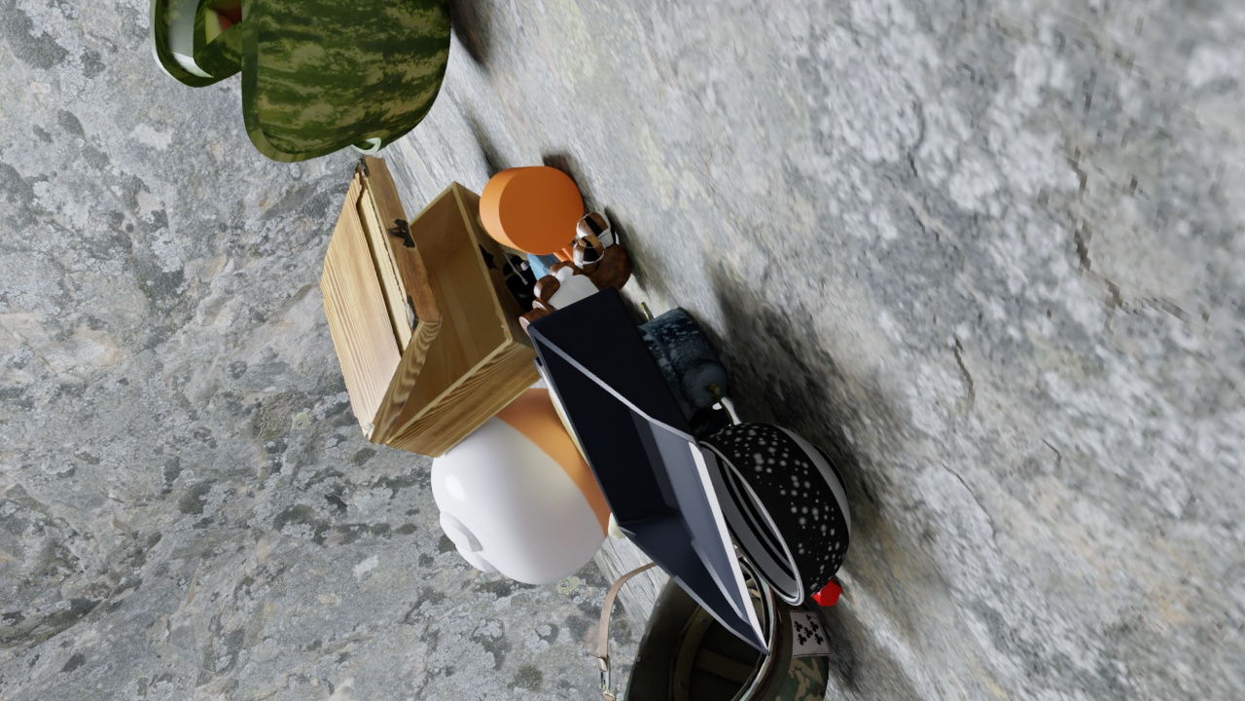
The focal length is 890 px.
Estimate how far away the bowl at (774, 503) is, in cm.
58.0
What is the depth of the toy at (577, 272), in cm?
74.8
